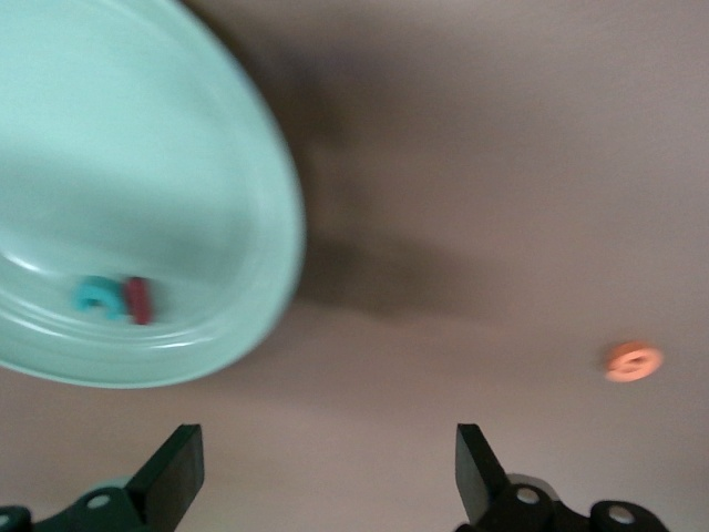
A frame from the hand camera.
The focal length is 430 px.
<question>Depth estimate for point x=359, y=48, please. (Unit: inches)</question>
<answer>About 6.3 in from the camera.</answer>
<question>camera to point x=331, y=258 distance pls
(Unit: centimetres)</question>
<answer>The camera is 21.2 cm from point x=331, y=258.</answer>
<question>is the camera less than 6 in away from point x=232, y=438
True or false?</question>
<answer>False.</answer>
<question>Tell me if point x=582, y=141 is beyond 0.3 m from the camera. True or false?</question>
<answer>False.</answer>
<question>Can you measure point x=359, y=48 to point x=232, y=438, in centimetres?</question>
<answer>Estimated: 25.1 cm.</answer>
